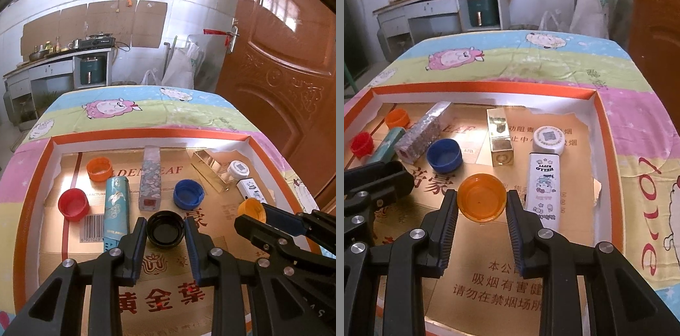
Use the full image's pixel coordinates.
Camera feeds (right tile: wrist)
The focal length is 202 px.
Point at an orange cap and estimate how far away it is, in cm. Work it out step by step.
Pixel: (482, 202)
Edge pixels: (481, 173), (481, 223)
Size in pixels = 223 - 173 = 50 px
Real size: about 3.1 cm
Depth = focal length * real size / size in pixels = 202 * 3.1 / 50 = 12.5 cm
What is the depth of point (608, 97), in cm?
22.7
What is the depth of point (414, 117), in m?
0.240
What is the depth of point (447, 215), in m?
0.095
